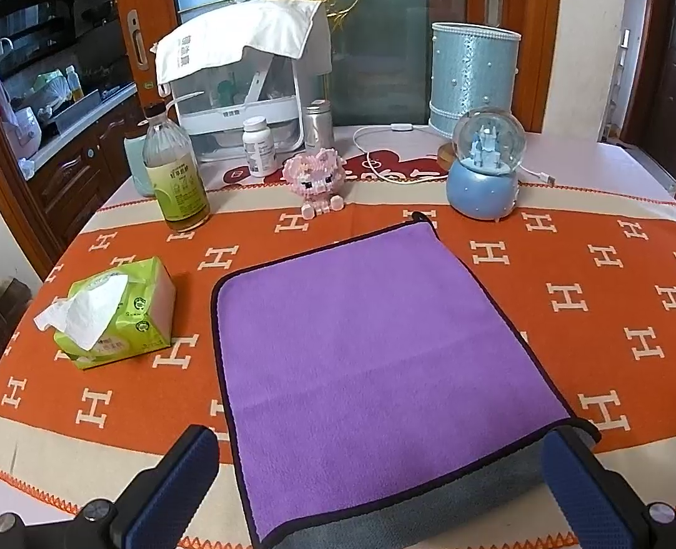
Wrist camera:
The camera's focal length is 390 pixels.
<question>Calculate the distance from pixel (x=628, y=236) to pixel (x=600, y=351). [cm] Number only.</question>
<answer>25.8</answer>
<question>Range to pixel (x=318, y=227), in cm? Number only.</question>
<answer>52.1</answer>
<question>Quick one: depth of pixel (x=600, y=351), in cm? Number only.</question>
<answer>32.9</answer>
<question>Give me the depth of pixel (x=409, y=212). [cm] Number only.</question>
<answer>53.1</answer>
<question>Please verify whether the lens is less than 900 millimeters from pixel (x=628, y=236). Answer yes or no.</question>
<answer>Yes</answer>
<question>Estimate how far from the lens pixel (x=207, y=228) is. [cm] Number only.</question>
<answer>55.4</answer>
